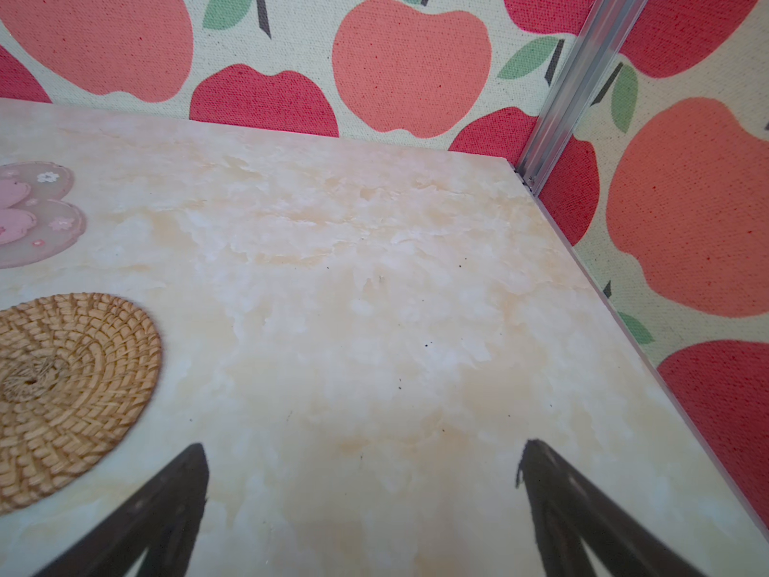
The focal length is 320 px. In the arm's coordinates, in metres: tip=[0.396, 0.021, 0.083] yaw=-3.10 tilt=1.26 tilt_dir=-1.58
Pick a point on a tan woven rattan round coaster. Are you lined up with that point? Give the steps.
Tan woven rattan round coaster: at (21, 401)
Spot straight below the gripper: (337, 517)
Gap right in the image ≈ -0.154 m
Gap up in the image ≈ 0.040 m
Image right, in the arm's axes = (cos(yaw), sin(yaw)) = (cos(-3.10), sin(-3.10)) = (-0.999, -0.042)
Image up, in the arm's axes = (-sin(yaw), cos(yaw)) = (0.042, -0.999)
Move = gap right × image right + gap up × image up = -0.154 × (-0.999, -0.042) + 0.040 × (0.042, -0.999) = (0.156, -0.033) m
Goal = tip + move = (0.396, 0.021) + (0.156, -0.033) = (0.552, -0.012) m
Length of the move = √(0.156² + (-0.033)²) = 0.159 m
Lined up (within 0.02 m)? 0.159 ≥ 0.02, so no
